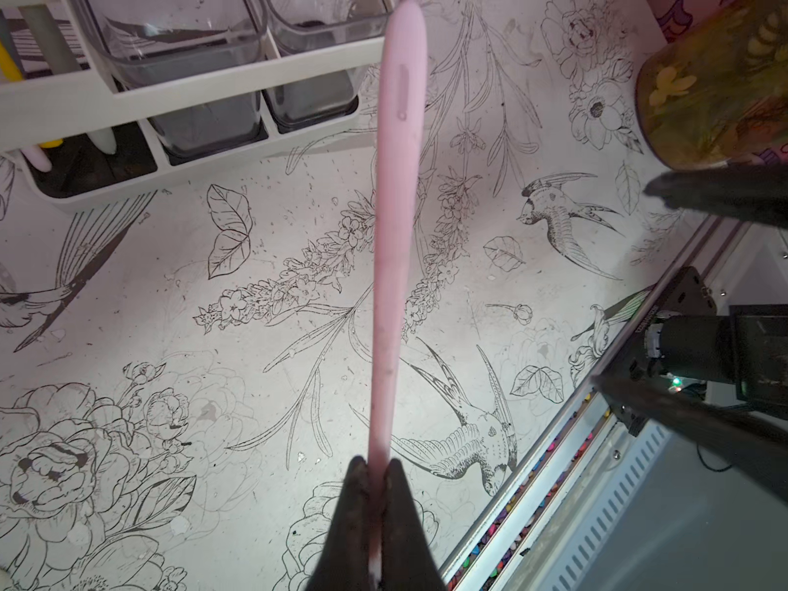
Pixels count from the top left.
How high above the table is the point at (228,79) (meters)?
0.101 meters
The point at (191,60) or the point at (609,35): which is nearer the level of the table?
the point at (609,35)
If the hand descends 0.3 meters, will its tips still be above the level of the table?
nope
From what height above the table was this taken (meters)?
0.269 meters
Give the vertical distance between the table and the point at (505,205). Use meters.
0.000 meters
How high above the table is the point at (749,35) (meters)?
0.106 meters
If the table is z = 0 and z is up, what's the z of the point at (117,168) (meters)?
0.016 meters
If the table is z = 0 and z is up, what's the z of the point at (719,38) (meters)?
0.085 meters
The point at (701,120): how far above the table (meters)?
0.053 meters
